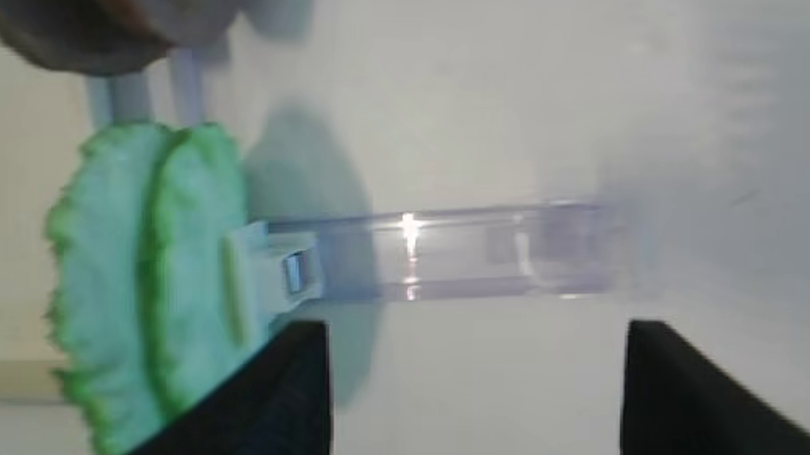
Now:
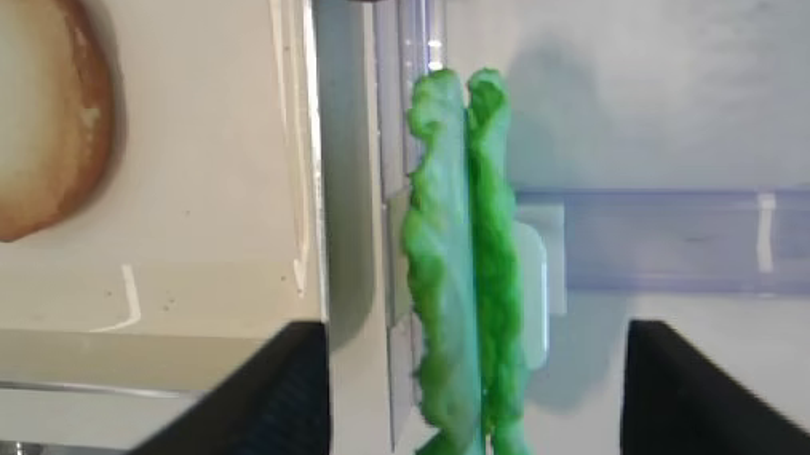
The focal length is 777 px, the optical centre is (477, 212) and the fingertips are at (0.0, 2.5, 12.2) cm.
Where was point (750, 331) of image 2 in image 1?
[473, 327]
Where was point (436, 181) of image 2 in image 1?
[89, 185]
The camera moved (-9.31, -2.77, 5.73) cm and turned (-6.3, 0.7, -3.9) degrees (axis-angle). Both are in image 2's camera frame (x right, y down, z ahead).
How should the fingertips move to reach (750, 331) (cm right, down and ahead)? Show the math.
In image 1: (473, 327)
Lens distortion: small
With the camera's turn undone = (473, 327) rotated by (6.3, -0.7, 3.9) degrees = (459, 240)
Disparity in x = 459 - 750 = -291 px
Pixels from centre = 459 - 477 = -18 px
Depth = (focal length * move right - pixels from centre * move ahead) / disparity = (777 * (-9.31) - (-18) * 5.73) / (-291) = (-7233.87 - (-103.14)) / (-291) = -7130.73 / (-291) = 24.5 cm
Right of the camera = (x - centre x) * depth / focal length = (750 - 477) * 24.5 / 777 = 8.6 cm
Down from the camera = (y - centre y) * depth / focal length = (331 - 212) * 24.5 / 777 = 3.8 cm
Offset = (right, down, depth) - fingertips = (8.6, 3.8, 24.5) - (0.0, 2.5, 12.2) = (8.6, 1.3, 12.3) cm
Between the fingers? no
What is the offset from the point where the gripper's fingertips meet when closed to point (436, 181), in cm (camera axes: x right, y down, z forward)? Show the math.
In image 1: (89, 185)
Lens distortion: small
With the camera's turn undone = (89, 185) rotated by (6.3, -0.7, 3.9) degrees = (78, 71)
Disparity in x = 78 - 436 = -358 px
Pixels from centre = 78 - 477 = -399 px
Depth = (focal length * move right - pixels from centre * move ahead) / disparity = (777 * (-9.31) - (-399) * 5.73) / (-358) = (-7233.87 - (-2286.27)) / (-358) = -4947.6 / (-358) = 13.8 cm
Right of the camera = (x - centre x) * depth / focal length = (436 - 477) * 13.8 / 777 = -0.7 cm
Down from the camera = (y - centre y) * depth / focal length = (181 - 212) * 13.8 / 777 = -0.6 cm
Offset = (right, down, depth) - fingertips = (-0.7, -0.6, 13.8) - (0.0, 2.5, 12.2) = (-0.7, -3.1, 1.6) cm
Between the fingers? no
